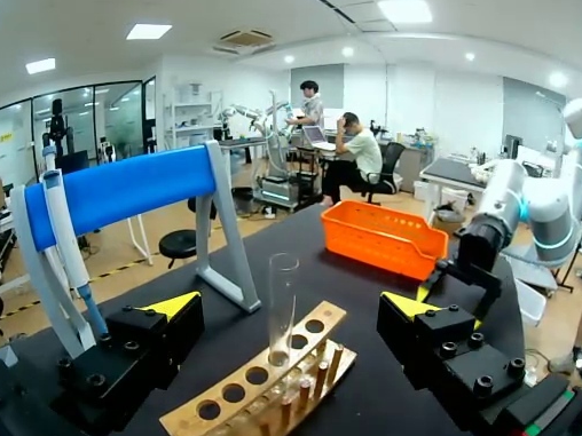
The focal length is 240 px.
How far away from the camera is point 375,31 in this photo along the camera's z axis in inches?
109.89

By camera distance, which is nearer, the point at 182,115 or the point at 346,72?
the point at 182,115

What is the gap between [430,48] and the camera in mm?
2847

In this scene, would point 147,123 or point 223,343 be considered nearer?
point 223,343

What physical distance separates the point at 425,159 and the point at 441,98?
1.685 metres

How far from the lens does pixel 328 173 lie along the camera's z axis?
2.539 meters

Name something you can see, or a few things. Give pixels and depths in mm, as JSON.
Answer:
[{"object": "test tube", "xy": [280, 304], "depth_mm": 177}]

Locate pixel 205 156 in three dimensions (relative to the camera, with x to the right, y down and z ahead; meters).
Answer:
(-0.120, -0.086, 0.320)

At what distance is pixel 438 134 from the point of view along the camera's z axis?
411.1 centimetres

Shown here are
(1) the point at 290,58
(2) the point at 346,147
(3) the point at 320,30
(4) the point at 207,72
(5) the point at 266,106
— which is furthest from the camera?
(5) the point at 266,106

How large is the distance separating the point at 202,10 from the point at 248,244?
3201 mm

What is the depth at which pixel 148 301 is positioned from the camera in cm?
38.0

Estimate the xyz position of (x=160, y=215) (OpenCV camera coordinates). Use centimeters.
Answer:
(-160.4, -1.4, 270.4)

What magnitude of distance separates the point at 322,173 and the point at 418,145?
5.796ft

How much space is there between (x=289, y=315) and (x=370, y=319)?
0.247m

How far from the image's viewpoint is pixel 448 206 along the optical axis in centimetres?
221.4

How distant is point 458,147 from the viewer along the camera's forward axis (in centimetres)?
393.2

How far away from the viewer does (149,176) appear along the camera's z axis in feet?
0.849
